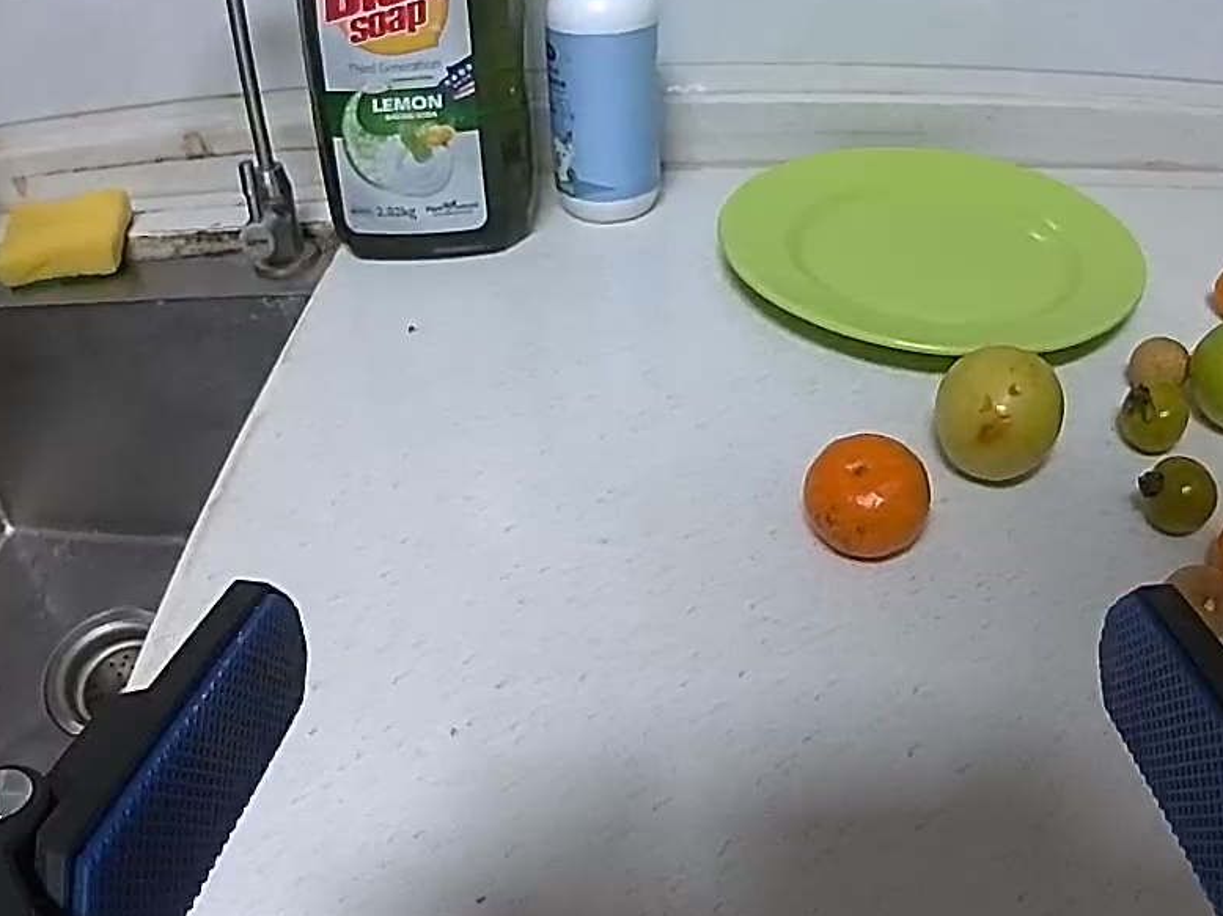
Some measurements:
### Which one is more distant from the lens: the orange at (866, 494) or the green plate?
The green plate.

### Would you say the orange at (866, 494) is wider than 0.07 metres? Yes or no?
No.

